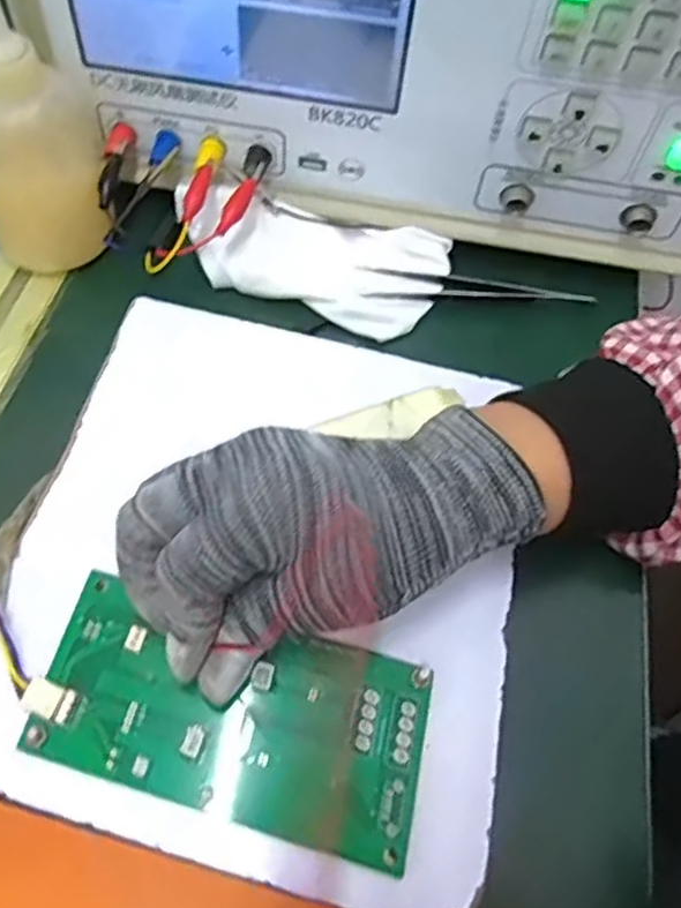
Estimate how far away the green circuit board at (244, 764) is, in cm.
26.4
